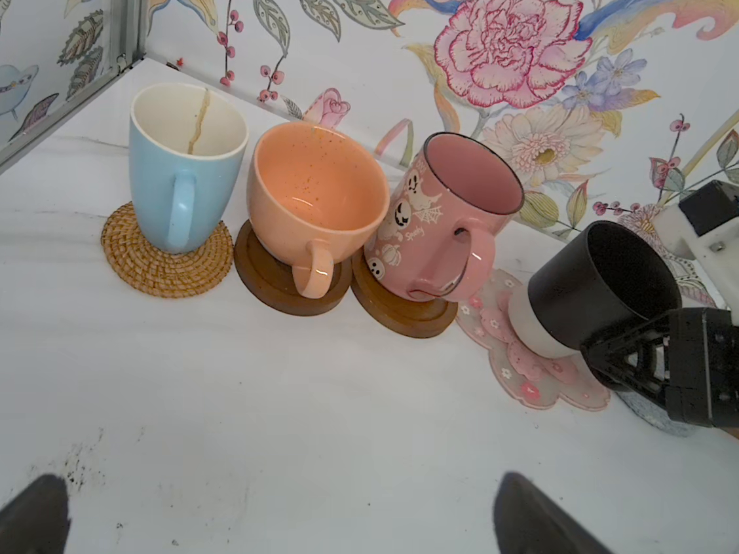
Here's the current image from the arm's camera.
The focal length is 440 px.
farther of the spot at (215,295) and the spot at (77,55) = spot at (77,55)
lens-to-pink mug at pixel (441,221) distance (centimetres) = 35
dist the pink mug at pixel (441,221) to the spot at (215,295) (centimetres) = 18
range to the spot at (264,69) (centimetres) = 56
camera range to the spot at (517,306) (centimetres) = 47
spatial distance the spot at (264,69) to the spot at (96,167) (centimetres) = 28
depth at the spot at (329,64) (centimetres) = 55
more distant: the spot at (96,167) or the spot at (132,539) = spot at (96,167)
